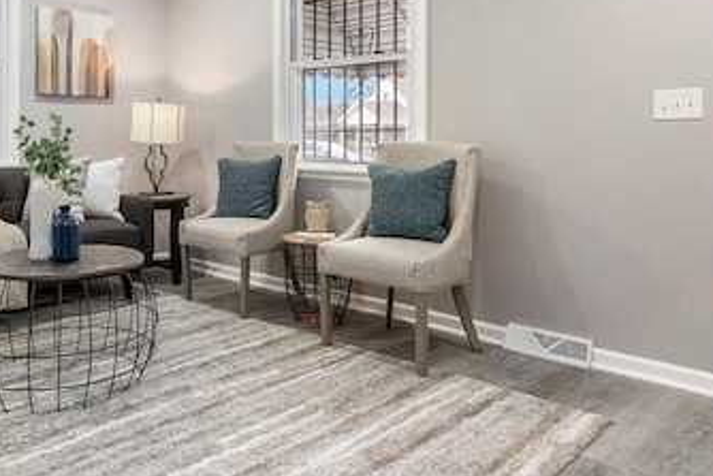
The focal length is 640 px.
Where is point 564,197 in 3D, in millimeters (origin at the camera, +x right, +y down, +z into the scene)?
(942, -210, 3258)

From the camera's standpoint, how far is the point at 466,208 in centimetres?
319

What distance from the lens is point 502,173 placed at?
135 inches

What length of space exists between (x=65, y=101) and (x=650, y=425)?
389cm

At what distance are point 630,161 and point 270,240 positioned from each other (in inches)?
73.6

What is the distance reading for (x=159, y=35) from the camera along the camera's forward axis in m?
4.90

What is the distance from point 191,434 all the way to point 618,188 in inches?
83.2

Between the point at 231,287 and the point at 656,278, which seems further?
the point at 231,287

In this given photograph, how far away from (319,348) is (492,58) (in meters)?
1.70

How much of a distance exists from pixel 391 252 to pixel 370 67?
4.99 ft

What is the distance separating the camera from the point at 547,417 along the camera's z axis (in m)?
2.64

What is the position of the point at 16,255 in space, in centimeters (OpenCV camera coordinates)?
(-152, 9, 268)

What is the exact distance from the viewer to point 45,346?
2982 millimetres

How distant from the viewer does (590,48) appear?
3102 mm

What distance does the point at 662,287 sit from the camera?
3.07 metres

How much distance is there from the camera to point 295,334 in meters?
3.47

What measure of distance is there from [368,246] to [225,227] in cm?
104

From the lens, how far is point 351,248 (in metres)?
3.15

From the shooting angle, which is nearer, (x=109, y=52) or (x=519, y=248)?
(x=519, y=248)

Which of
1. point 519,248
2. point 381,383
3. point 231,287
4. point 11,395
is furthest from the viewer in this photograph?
point 231,287

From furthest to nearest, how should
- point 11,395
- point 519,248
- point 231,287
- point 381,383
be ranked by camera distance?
point 231,287, point 519,248, point 381,383, point 11,395

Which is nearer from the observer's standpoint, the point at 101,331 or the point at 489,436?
the point at 489,436

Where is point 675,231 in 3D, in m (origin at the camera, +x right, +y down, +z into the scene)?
(1.29, -0.05, 3.01)
